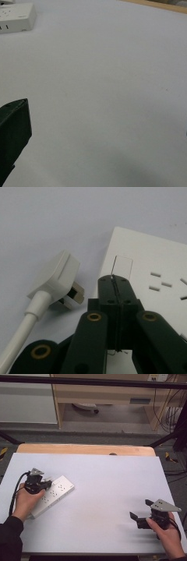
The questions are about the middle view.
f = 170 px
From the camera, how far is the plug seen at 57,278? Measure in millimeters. Approximately 107 mm.
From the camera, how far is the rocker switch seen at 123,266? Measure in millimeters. Approximately 131 mm.
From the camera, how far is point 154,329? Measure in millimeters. Approximately 64 mm.
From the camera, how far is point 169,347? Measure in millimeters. Approximately 55 mm.
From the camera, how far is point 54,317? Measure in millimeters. Approximately 133 mm.
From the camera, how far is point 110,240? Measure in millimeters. Approximately 145 mm.
